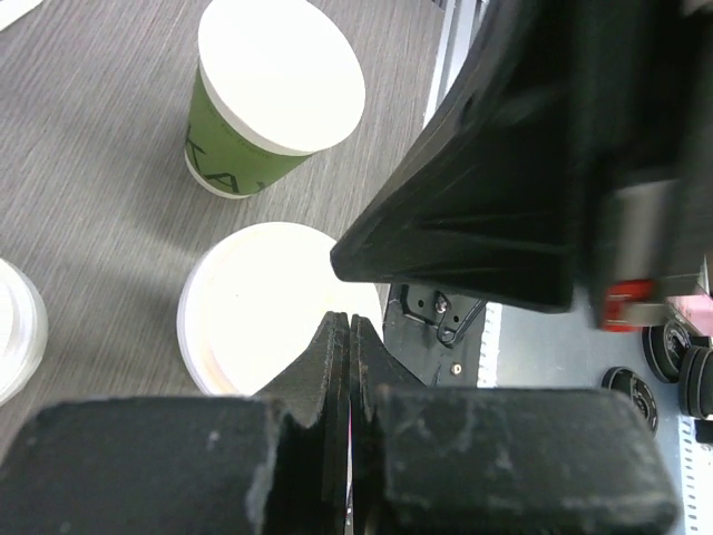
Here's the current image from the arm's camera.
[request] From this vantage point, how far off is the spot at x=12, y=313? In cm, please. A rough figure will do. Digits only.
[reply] 19
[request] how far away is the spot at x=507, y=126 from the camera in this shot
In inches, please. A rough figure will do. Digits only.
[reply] 4
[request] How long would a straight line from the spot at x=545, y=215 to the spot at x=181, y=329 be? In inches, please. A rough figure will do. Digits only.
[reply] 5
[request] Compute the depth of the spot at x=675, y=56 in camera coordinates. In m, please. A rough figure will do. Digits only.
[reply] 0.07
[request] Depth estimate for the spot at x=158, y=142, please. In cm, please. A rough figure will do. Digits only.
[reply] 28
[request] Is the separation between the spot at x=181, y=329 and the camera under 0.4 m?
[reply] yes
